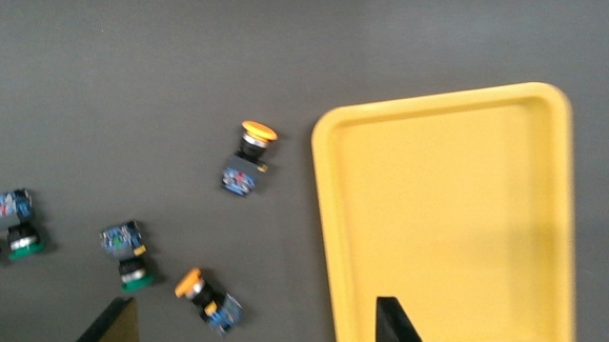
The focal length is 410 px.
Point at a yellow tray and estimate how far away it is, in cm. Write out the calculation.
Position in the image: (444, 189)
Edge pixels: (326, 252), (572, 222)
Apparent size = sqrt((572 - 326)^2 + (252 - 222)^2) = 248 px
Actual size ≈ 26.8 cm
Depth = focal length * actual size / apparent size = 410 * 26.8 / 248 = 44.3 cm
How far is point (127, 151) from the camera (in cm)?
48.2
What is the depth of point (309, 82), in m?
0.455
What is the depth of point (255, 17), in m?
0.446
